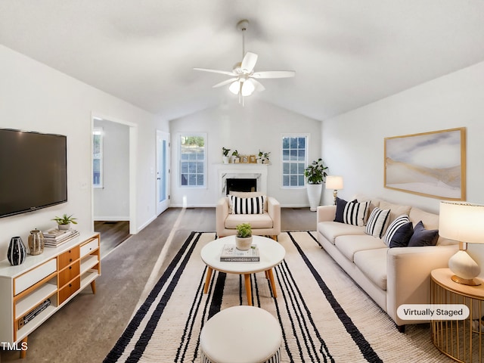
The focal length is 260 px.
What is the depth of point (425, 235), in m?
2.354
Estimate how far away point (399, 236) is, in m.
2.576
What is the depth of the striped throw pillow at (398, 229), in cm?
279.9
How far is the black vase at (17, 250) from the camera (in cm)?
194.6
